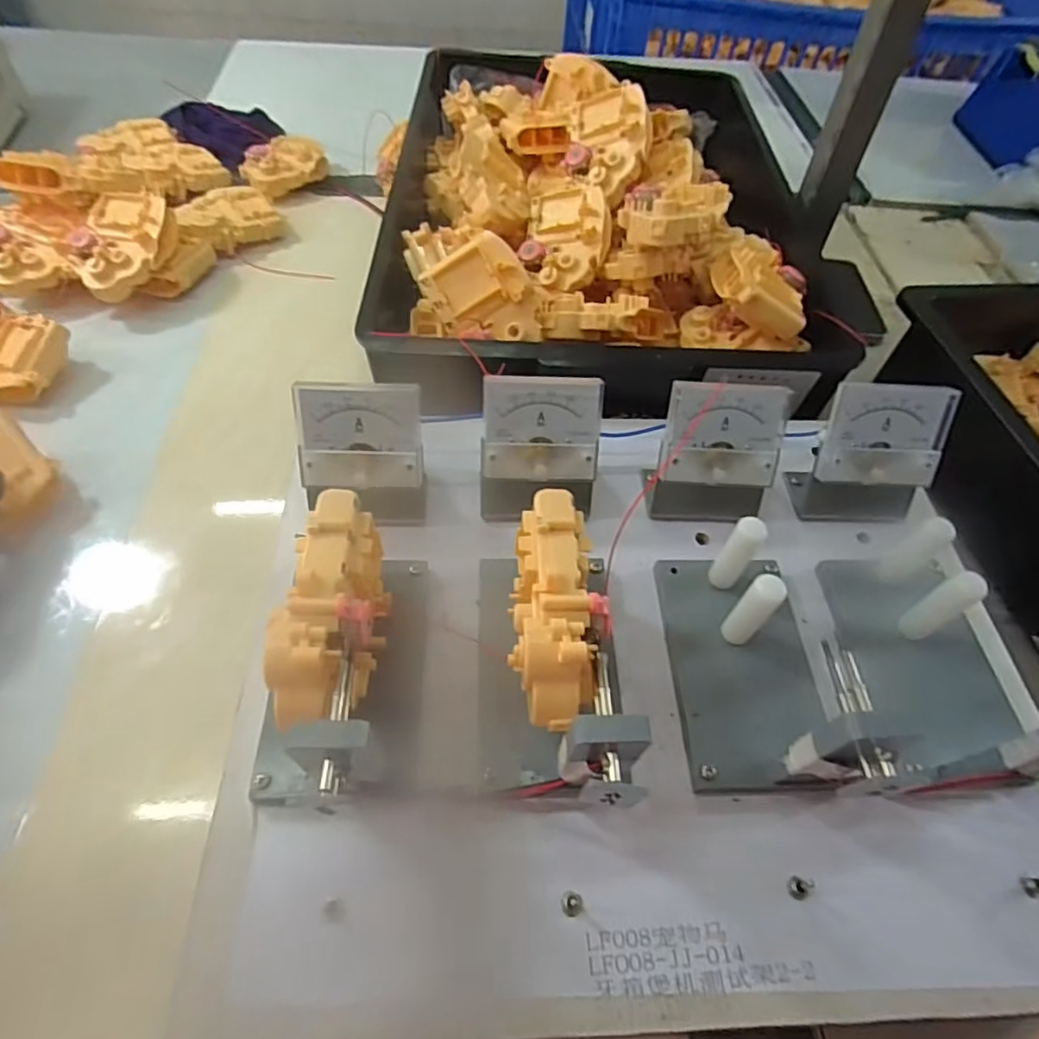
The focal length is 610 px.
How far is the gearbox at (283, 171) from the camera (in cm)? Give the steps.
Opposite edges: (244, 182), (323, 148)
Physical size ≈ 9.5 cm
Size in the image = √((323 - 244)² + (182 - 148)²) = 86 px
Depth = focal length · physical size / size in the image = 610 · 9.5 / 86 = 67.4 cm
